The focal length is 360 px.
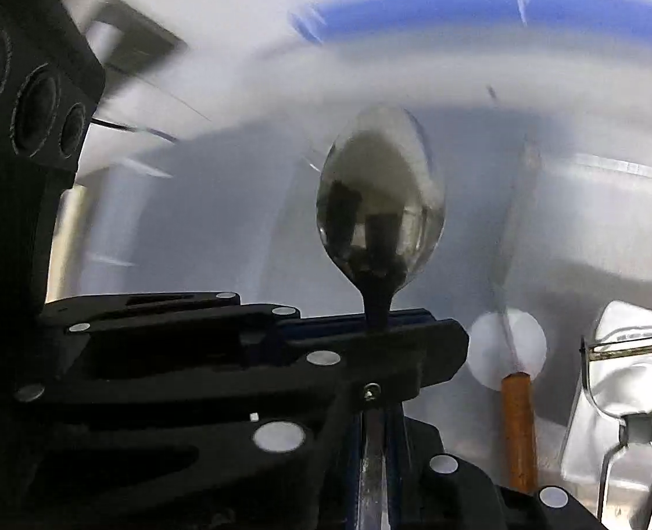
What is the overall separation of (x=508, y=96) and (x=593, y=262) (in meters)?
0.123

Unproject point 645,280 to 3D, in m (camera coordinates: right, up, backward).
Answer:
(0.189, -0.004, -0.151)

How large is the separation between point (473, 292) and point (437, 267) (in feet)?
0.093

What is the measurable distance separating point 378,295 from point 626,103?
0.228 metres

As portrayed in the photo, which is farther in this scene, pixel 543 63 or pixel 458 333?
pixel 543 63

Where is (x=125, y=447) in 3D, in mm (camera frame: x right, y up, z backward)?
(-30, -25, -40)

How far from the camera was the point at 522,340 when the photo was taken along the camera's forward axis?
18.9 centimetres

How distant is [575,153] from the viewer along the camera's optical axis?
0.178 meters

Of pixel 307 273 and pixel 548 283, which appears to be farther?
pixel 307 273

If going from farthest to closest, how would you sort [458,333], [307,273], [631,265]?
[307,273]
[631,265]
[458,333]

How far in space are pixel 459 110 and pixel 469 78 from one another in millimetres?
28

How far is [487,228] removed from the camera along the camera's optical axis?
0.676 feet

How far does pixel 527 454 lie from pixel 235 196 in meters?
0.308

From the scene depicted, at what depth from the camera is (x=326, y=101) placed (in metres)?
0.275

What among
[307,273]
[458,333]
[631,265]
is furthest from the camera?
[307,273]

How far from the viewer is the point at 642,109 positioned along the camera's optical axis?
0.498ft

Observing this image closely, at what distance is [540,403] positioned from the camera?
0.588 feet

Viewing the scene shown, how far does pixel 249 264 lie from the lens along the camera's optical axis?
302 millimetres

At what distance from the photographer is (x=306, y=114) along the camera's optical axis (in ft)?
0.937

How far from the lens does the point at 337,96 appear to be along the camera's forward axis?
270 millimetres

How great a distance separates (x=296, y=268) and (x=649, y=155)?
271 millimetres

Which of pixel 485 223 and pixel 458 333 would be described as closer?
pixel 458 333

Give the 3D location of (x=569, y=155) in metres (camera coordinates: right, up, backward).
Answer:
(0.150, 0.074, -0.180)
